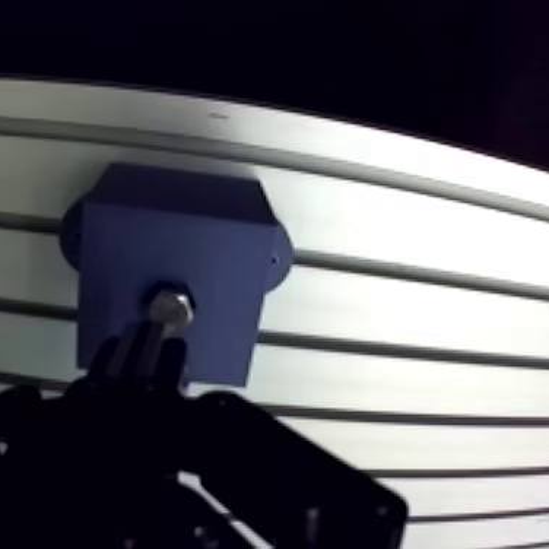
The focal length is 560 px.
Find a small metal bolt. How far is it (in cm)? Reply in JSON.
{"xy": [177, 301], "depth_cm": 21.2}
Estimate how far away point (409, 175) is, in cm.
28.6
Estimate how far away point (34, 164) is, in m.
0.26
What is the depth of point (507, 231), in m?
0.30
